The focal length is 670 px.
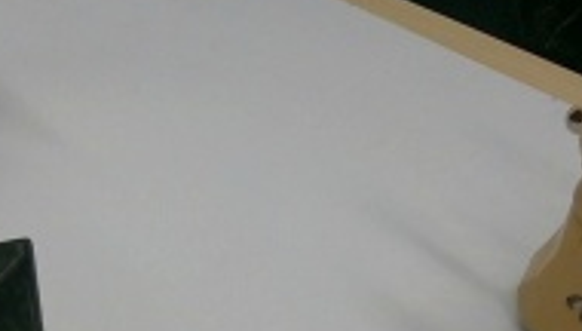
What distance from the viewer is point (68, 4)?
1.724ft

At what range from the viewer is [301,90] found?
0.43 meters

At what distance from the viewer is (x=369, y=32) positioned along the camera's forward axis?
52.6 centimetres

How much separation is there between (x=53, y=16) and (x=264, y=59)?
0.17 meters

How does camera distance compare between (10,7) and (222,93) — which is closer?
(222,93)

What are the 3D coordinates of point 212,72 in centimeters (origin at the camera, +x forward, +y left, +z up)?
(44.5, 5.1, 6.0)

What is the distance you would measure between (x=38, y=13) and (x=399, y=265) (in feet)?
1.17

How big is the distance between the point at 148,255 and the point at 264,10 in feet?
1.03

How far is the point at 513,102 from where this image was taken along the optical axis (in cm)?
43.9

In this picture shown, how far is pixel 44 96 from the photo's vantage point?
400mm

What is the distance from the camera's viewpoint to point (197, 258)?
11.20 inches

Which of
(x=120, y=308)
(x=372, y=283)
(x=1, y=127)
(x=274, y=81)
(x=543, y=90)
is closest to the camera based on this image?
(x=120, y=308)

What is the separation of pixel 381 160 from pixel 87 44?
228 mm

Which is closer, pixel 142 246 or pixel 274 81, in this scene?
pixel 142 246

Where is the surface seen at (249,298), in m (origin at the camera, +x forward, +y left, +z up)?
(0.266, 0.016, -0.054)

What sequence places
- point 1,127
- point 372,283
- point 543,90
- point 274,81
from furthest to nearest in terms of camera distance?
1. point 543,90
2. point 274,81
3. point 1,127
4. point 372,283

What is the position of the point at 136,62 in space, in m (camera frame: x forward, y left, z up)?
(0.448, 0.101, 0.067)

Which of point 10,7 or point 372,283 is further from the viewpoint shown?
point 10,7

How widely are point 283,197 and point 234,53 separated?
0.18 metres

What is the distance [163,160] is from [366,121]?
125mm

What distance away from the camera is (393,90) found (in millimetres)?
441

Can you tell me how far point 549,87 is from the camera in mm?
512

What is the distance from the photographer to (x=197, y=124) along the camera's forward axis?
38.5 cm
